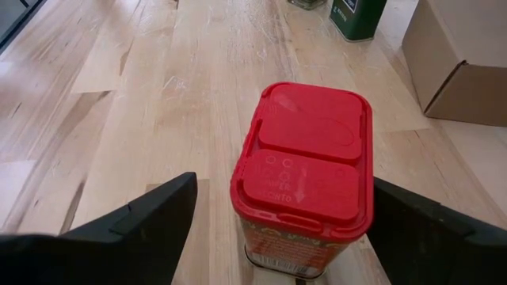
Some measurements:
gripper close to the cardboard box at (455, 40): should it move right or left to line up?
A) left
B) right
B
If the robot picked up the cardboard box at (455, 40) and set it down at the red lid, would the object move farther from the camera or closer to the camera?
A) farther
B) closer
B
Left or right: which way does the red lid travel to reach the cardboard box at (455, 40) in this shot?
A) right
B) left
A
